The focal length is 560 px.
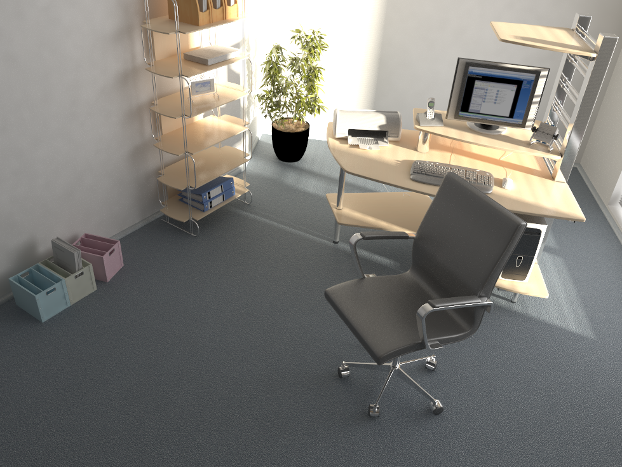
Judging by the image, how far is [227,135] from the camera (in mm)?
3834

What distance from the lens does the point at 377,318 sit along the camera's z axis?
252cm

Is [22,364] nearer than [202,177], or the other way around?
[22,364]

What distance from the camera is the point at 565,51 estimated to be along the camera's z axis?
296 centimetres

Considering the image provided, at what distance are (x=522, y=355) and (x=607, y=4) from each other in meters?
3.04

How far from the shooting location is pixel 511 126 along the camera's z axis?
3.45 m

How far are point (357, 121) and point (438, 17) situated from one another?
1.70m

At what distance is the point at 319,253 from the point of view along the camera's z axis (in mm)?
3843

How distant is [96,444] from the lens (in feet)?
8.27

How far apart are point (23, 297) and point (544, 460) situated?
282 centimetres

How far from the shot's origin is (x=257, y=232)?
4009 millimetres

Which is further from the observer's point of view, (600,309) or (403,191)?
(403,191)

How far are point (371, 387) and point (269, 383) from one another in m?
0.53

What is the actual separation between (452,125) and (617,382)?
173cm

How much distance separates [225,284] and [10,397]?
4.29 ft

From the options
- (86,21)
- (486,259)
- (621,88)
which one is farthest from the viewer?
(621,88)

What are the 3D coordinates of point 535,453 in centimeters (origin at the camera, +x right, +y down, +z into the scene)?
(105, 102, 262)

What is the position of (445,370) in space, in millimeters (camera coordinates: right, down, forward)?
(718, 733, 3019)

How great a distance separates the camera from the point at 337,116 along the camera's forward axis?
11.8ft

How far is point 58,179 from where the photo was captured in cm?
329

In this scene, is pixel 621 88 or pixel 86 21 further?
pixel 621 88

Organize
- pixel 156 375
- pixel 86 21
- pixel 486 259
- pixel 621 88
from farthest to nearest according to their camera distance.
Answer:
pixel 621 88
pixel 86 21
pixel 156 375
pixel 486 259

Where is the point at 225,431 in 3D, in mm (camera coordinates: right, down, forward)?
(-400, 922, 2617)
